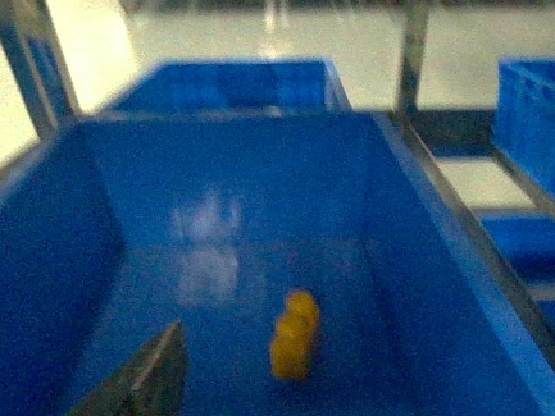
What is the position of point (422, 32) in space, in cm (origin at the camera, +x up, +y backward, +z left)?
(30.6, -89.7, -25.1)

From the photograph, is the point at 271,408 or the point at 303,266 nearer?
the point at 271,408

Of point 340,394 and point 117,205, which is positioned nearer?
point 340,394

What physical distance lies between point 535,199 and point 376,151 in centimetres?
43.3

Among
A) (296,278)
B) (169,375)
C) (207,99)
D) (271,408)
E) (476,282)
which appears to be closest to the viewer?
(169,375)

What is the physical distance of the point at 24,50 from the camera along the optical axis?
94.6 cm

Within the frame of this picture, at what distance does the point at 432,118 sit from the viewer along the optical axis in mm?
1023

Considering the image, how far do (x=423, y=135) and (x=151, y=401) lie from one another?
40.07 inches

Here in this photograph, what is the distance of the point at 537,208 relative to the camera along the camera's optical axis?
0.84 metres

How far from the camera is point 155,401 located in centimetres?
8.7

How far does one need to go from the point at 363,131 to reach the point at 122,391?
1.784 ft

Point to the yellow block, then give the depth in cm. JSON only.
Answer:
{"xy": [294, 334], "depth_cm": 43.6}

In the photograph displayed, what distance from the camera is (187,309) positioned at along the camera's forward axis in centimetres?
55.3

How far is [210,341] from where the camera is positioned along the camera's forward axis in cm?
50.8

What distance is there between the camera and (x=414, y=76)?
94.5 cm

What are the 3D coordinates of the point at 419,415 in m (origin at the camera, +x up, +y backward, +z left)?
(-0.170, -0.405, -0.115)

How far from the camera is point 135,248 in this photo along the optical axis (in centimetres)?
65.5

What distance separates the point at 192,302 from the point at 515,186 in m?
0.66
